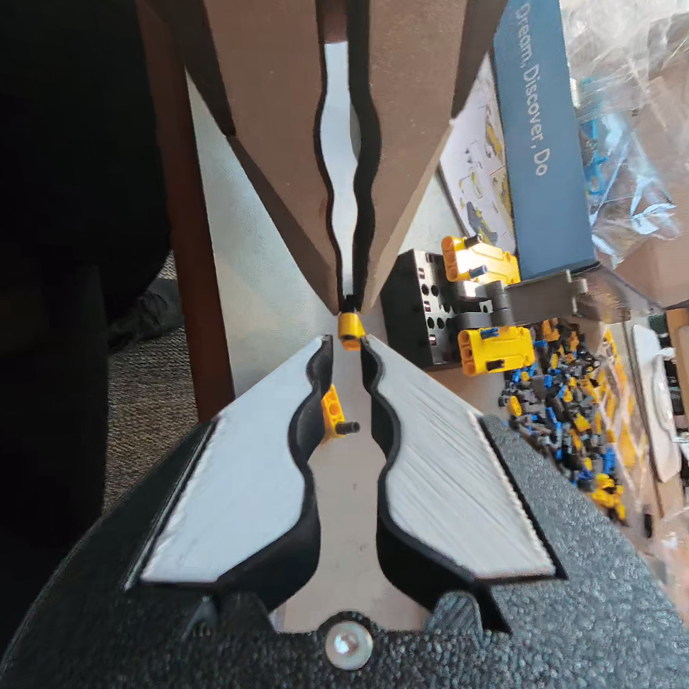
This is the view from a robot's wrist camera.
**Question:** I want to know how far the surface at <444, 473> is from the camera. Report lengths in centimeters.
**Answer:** about 8.0 cm

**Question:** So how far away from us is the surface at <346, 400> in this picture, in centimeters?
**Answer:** about 18.2 cm

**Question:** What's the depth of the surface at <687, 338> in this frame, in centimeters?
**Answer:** about 48.0 cm

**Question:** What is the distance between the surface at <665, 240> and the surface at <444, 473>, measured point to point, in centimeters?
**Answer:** about 53.6 cm

